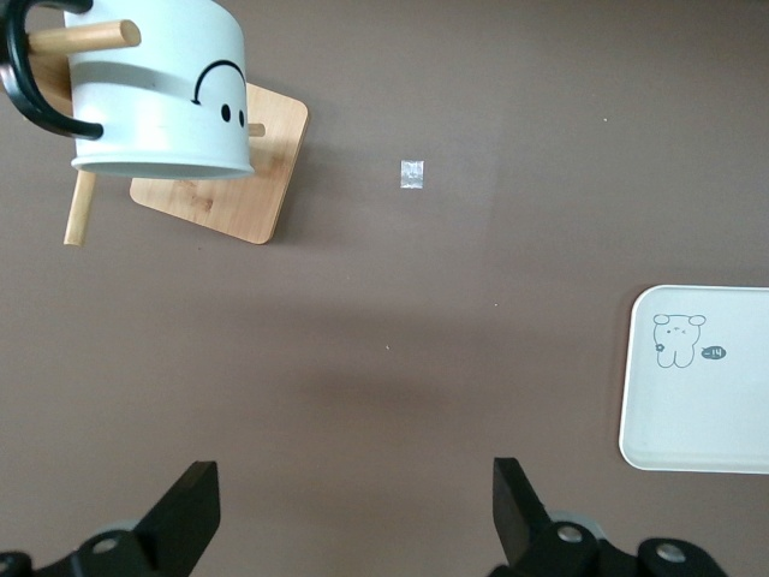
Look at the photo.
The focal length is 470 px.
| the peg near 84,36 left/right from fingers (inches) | left: 4.3 |
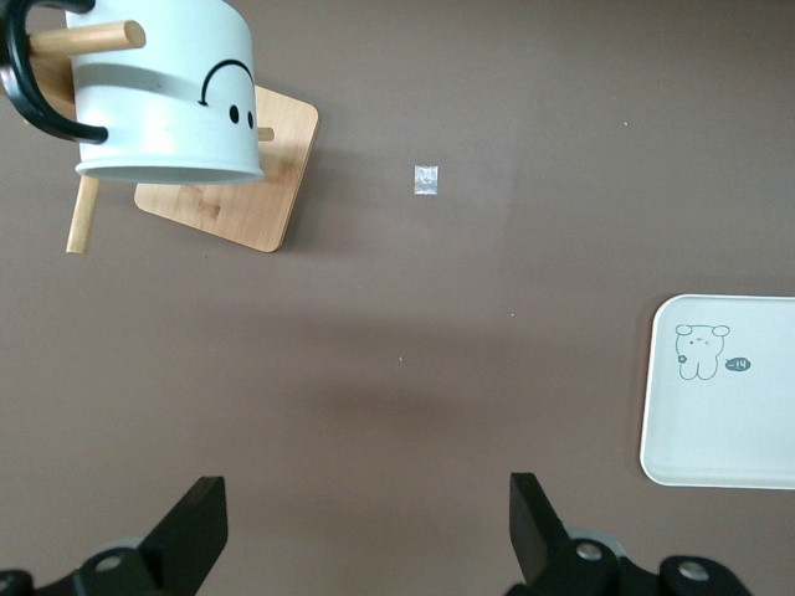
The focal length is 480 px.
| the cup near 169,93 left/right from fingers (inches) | left: 3.9 |
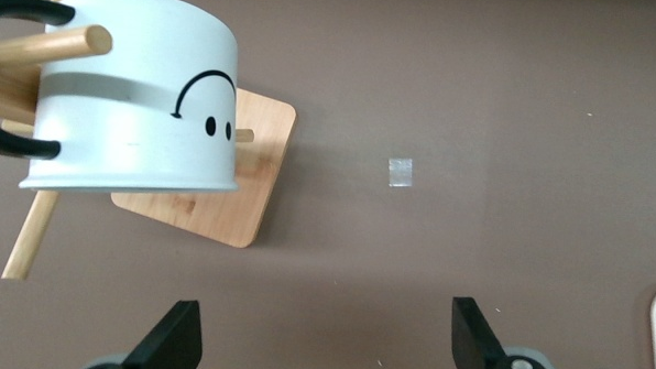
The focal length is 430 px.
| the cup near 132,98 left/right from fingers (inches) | left: 3.2 |
